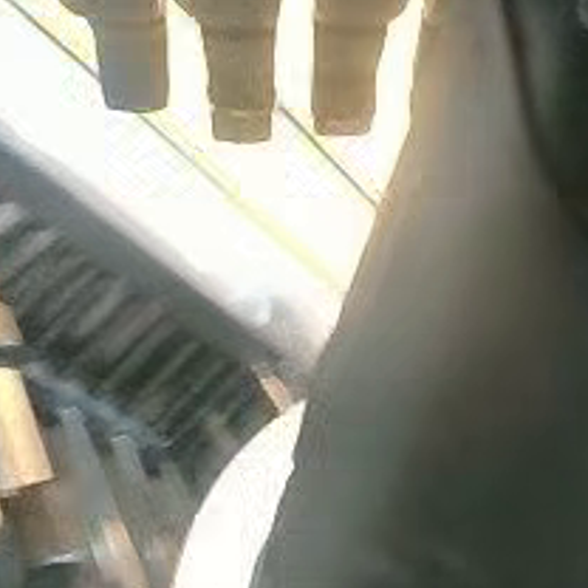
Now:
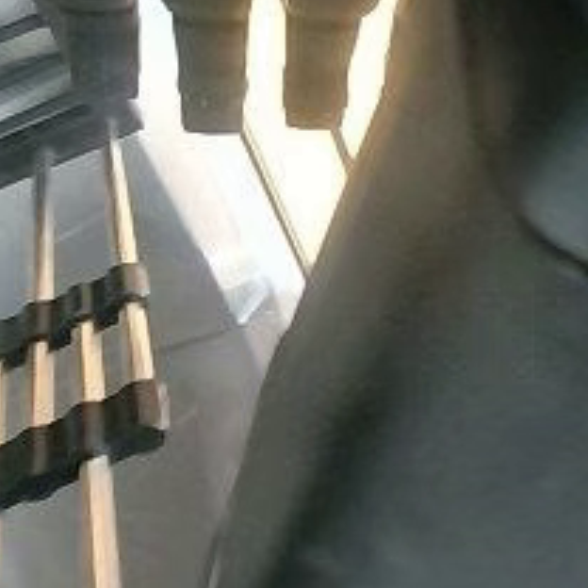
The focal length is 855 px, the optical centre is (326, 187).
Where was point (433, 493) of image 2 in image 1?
moved
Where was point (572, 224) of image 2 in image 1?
moved
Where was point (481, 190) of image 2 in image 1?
on the gripper
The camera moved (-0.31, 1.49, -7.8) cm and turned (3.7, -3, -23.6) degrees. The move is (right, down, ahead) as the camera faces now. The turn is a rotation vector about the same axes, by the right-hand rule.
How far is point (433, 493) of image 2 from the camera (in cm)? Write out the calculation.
Same point in image 1: it moved, so can't triangulate
Depth ≈ 6.5 cm
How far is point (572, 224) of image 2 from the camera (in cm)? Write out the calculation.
Same point in image 1: it moved, so can't triangulate
Depth ≈ 5.1 cm
